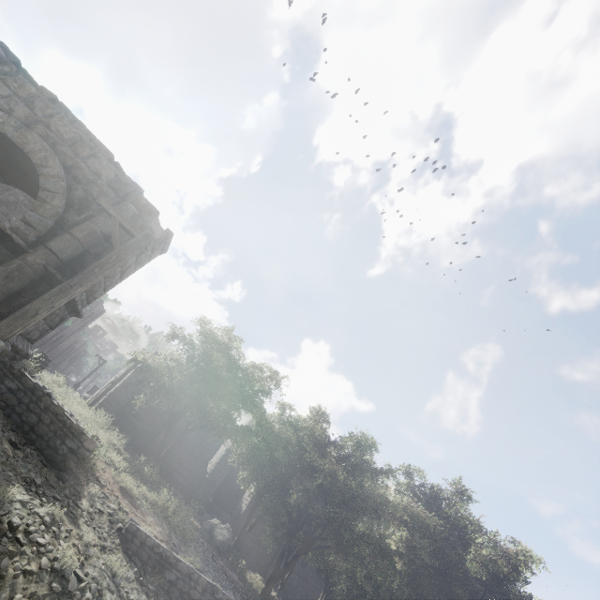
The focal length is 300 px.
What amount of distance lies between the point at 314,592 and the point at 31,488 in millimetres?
33306

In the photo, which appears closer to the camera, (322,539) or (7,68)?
(7,68)

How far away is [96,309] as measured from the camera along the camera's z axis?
57.6 metres

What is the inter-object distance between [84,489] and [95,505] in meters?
0.47

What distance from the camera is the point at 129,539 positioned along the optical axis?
7.11m

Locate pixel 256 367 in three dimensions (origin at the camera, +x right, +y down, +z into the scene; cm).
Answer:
(-308, 480, 2119)

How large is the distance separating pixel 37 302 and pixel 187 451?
21.8 m

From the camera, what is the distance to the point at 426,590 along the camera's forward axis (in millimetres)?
17547

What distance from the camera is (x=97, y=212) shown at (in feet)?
29.1

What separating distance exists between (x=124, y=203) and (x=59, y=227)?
1798 mm

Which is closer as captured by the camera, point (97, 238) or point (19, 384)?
point (19, 384)

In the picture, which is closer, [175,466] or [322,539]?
[322,539]

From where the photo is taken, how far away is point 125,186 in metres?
9.49

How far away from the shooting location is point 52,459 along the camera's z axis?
693cm

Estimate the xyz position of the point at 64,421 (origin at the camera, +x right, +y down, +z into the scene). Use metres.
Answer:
(-5.72, 2.95, 7.28)

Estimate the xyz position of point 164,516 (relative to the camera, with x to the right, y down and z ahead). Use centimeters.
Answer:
(-471, 752, 1044)

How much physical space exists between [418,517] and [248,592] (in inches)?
453

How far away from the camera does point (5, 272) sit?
7.14 m

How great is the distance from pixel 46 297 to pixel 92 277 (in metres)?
0.90

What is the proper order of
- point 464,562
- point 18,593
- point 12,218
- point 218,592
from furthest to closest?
1. point 464,562
2. point 12,218
3. point 218,592
4. point 18,593

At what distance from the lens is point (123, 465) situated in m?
11.2

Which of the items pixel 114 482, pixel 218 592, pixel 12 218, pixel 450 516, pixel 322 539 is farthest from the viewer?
pixel 450 516

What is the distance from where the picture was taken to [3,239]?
7512mm
